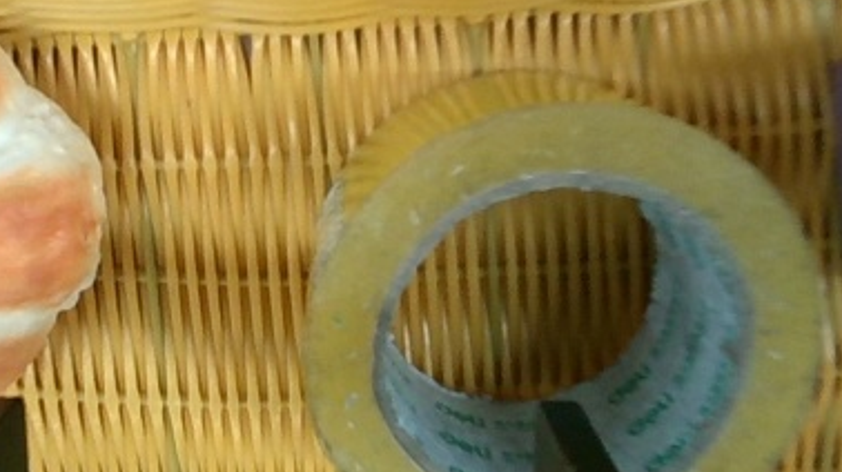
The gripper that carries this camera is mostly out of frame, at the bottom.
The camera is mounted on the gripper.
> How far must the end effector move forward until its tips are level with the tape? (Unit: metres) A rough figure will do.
Approximately 0.03 meters
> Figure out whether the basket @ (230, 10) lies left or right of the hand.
Left
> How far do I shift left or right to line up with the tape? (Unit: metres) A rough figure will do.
Right 0.09 meters
